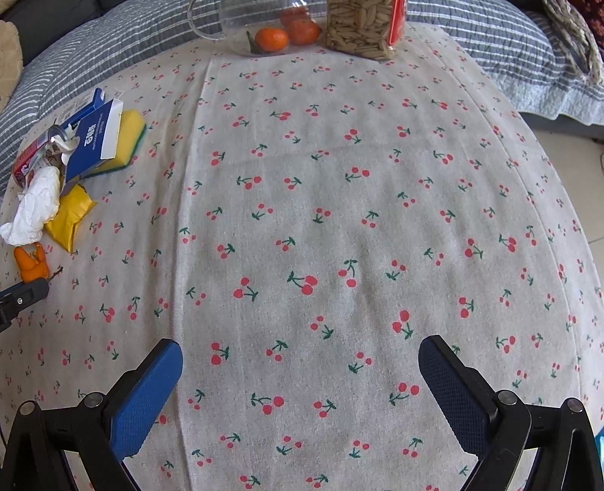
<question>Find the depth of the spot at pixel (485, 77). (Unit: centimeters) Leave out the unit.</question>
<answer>25.7</answer>
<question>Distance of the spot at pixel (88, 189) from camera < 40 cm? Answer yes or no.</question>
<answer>Yes</answer>
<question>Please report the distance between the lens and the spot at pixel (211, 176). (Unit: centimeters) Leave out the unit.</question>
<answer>20.5</answer>
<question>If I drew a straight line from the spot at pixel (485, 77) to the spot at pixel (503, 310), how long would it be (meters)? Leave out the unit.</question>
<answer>0.314</answer>
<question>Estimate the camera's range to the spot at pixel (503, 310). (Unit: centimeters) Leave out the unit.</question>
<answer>15.4</answer>
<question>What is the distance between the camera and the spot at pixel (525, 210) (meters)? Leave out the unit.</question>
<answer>0.181</answer>
